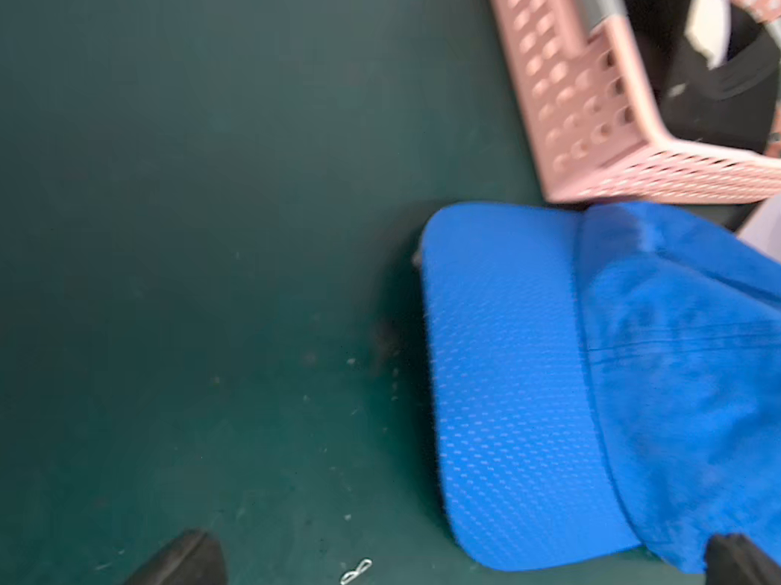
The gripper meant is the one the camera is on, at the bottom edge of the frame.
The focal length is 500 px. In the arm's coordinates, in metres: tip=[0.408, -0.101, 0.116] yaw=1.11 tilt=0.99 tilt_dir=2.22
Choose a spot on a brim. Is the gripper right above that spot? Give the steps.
Brim: pixel (532, 503)
Where the gripper would land: (296, 529)
Offset right in the picture ≈ 0.092 m
Offset up in the picture ≈ 0.006 m
Picture right, in the arm's axes = (cos(yaw), sin(yaw)) = (cos(1.11), sin(1.11)) = (0.445, 0.896)
Picture up, in the arm's axes = (-sin(yaw), cos(yaw)) = (-0.896, 0.445)
Move = offset right × picture right + offset up × picture up = 0.092 × (0.445, 0.896) + 0.006 × (-0.896, 0.445) = (0.036, 0.085) m
Goal = tip + move = (0.408, -0.101) + (0.036, 0.085) = (0.444, -0.016) m
Length of the move = √(0.036² + 0.085²) = 0.092 m
Lined up (within 0.02 m)? 0.092 ≥ 0.02, so no
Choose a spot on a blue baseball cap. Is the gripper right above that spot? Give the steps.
Blue baseball cap: pixel (656, 381)
Where the gripper would land: (296, 529)
Offset right in the picture ≈ 0.137 m
Offset up in the picture ≈ 0.053 m
Picture right, in the arm's axes = (cos(yaw), sin(yaw)) = (cos(1.11), sin(1.11)) = (0.445, 0.896)
Picture up, in the arm's axes = (-sin(yaw), cos(yaw)) = (-0.896, 0.445)
Move = offset right × picture right + offset up × picture up = 0.137 × (0.445, 0.896) + 0.053 × (-0.896, 0.445) = (0.013, 0.146) m
Goal = tip + move = (0.408, -0.101) + (0.013, 0.146) = (0.421, 0.045) m
Length of the move = √(0.013² + 0.146²) = 0.147 m
Lined up (within 0.02 m)? 0.147 ≥ 0.02, so no
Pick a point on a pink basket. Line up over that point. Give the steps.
Pink basket: pixel (606, 152)
Where the gripper would land: (296, 529)
Offset right in the picture ≈ 0.123 m
Offset up in the picture ≈ 0.161 m
Picture right, in the arm's axes = (cos(yaw), sin(yaw)) = (cos(1.11), sin(1.11)) = (0.445, 0.896)
Picture up, in the arm's axes = (-sin(yaw), cos(yaw)) = (-0.896, 0.445)
Move = offset right × picture right + offset up × picture up = 0.123 × (0.445, 0.896) + 0.161 × (-0.896, 0.445) = (-0.090, 0.182) m
Goal = tip + move = (0.408, -0.101) + (-0.090, 0.182) = (0.318, 0.081) m
Length of the move = √((-0.090)² + 0.182²) = 0.203 m
Already lined up (within 0.02 m)? 0.203 ≥ 0.02, so no
